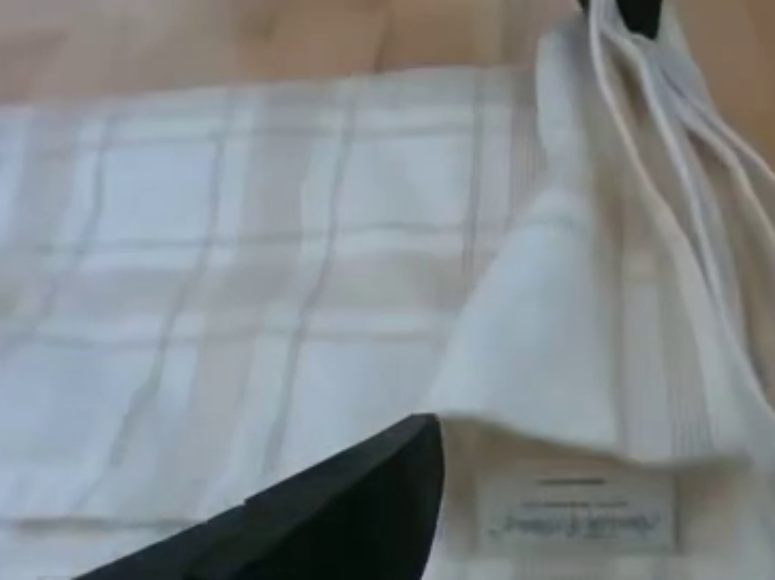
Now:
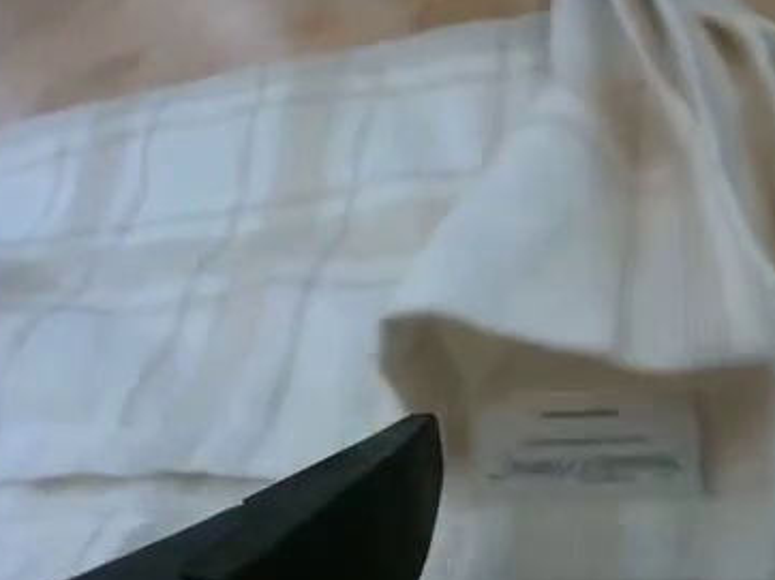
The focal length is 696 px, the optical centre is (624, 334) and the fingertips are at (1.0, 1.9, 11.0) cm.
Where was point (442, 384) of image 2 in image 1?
[453, 447]
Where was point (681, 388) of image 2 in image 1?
[666, 469]
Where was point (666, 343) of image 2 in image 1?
[658, 438]
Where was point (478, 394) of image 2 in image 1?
[482, 460]
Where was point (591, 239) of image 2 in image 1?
[591, 336]
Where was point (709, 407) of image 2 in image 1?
[684, 479]
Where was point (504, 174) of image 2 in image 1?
[514, 276]
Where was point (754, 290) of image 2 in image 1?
[739, 401]
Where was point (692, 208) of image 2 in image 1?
[672, 305]
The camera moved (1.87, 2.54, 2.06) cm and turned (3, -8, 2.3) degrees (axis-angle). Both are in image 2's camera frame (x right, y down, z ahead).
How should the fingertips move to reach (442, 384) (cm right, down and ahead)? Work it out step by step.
In image 1: (453, 447)
Lens distortion: small
With the camera's turn undone = (453, 447) rotated by (-3, 8, -2.3) degrees = (557, 486)
Disparity in x = 557 - 442 = 115 px
Pixels from centre = 557 - 624 = -67 px
Depth = (focal length * move right - pixels from centre * move ahead) / disparity = (696 * 1.87 - (-67) * 2.06) / 115 = (1301.52 - (-138.02)) / 115 = 1439.54 / 115 = 12.5 cm
Right of the camera = (x - centre x) * depth / focal length = (442 - 624) * 12.5 / 696 = -3.3 cm
Down from the camera = (y - centre y) * depth / focal length = (384 - 334) * 12.5 / 696 = 0.9 cm
From the fingertips = (right, down, depth) - fingertips = (-3.3, 0.9, 12.5) - (1.0, 1.9, 11.0) = (-4.3, -1.0, 1.5) cm
Between the fingers? no
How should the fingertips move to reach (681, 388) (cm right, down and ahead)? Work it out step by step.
In image 1: (666, 469)
Lens distortion: small
With the camera's turn undone = (666, 469) rotated by (-3, 8, -2.3) degrees = (772, 506)
Disparity in y = 506 - 388 = 118 px
Pixels from centre = 506 - 334 = 172 px
Depth = (focal length * move down - pixels from centre * move ahead) / disparity = (696 * 2.54 - 172 * 2.06) / 118 = (1767.84 - 354.32) / 118 = 1413.52 / 118 = 12.0 cm
Right of the camera = (x - centre x) * depth / focal length = (681 - 624) * 12.0 / 696 = 1.0 cm
Down from the camera = (y - centre y) * depth / focal length = (388 - 334) * 12.0 / 696 = 0.9 cm
From the fingertips = (right, down, depth) - fingertips = (1.0, 0.9, 12.0) - (1.0, 1.9, 11.0) = (0.0, -1.0, 1.0) cm
Between the fingers? maybe
